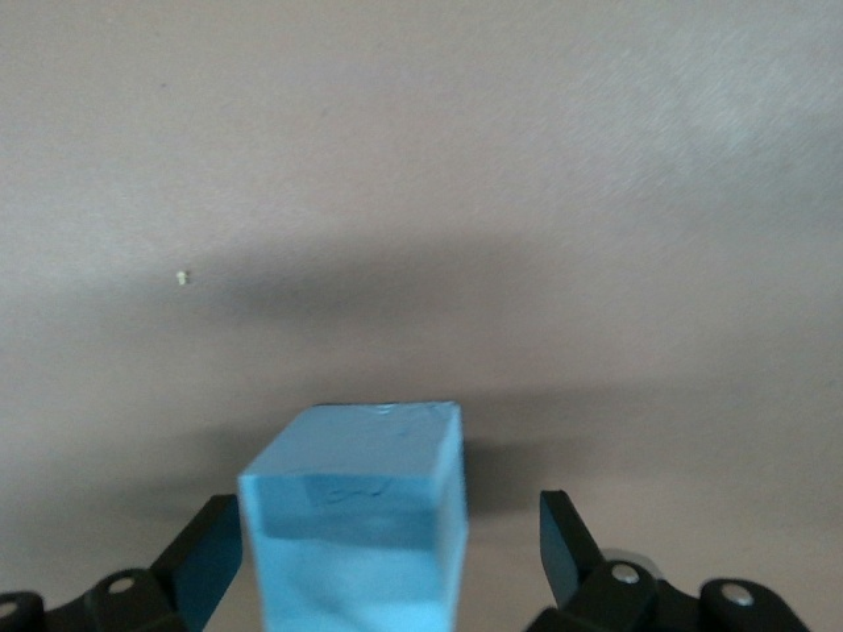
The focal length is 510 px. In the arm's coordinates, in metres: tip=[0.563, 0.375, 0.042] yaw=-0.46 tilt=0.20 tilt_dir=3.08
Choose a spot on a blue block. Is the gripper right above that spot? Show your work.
Blue block: pixel (353, 520)
Spot straight below the gripper: (391, 503)
Offset right in the image ~ -0.004 m
Offset up in the image ~ 0.010 m (measured parallel to the ground, though from here the point appears below the landing spot)
Image right, in the arm's axes = (cos(yaw), sin(yaw)) = (cos(-0.46), sin(-0.46)) = (0.896, -0.444)
Image up, in the arm's axes = (-sin(yaw), cos(yaw)) = (0.444, 0.896)
Move = offset right * image right + offset up * image up = -0.004 * (0.896, -0.444) + 0.010 * (0.444, 0.896) = (0.001, 0.011) m
New position = tip + move = (0.563, 0.375) + (0.001, 0.011) = (0.564, 0.386) m
Distance to move = sqrt(0.001**2 + 0.011**2) = 0.011 m
Lined up (within 0.02 m)? 0.011 < 0.02, so yes
